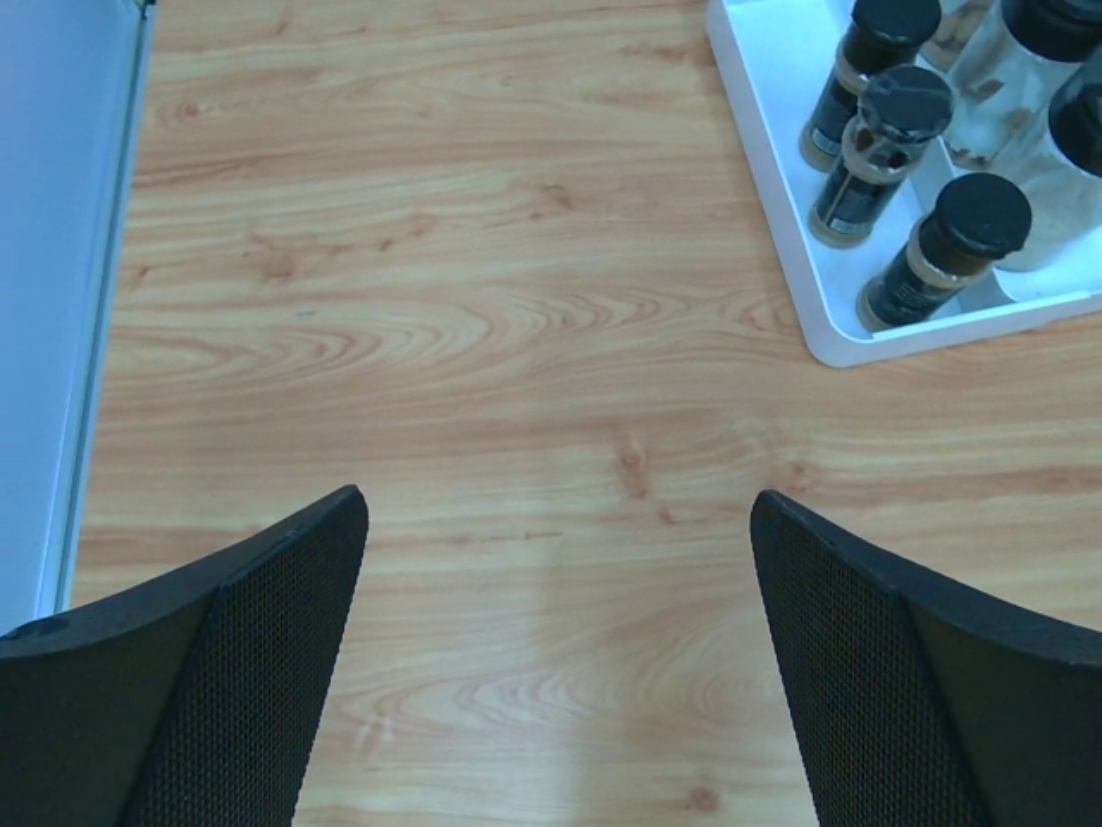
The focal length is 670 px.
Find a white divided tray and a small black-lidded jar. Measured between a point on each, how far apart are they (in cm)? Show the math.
White divided tray: pixel (775, 47), depth ≈ 44.3 cm
Small black-lidded jar: pixel (982, 219), depth ≈ 29.0 cm
Offset across the image ≈ 16.6 cm
Depth offset = 44.3 - 29.0 = 15.3 cm
Total distance = sqrt(offset across the image^2 + depth offset^2) = sqrt(16.6^2 + 15.3^2) = 22.6 cm
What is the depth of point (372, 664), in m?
0.357
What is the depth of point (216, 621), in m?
0.086
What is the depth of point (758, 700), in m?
0.342
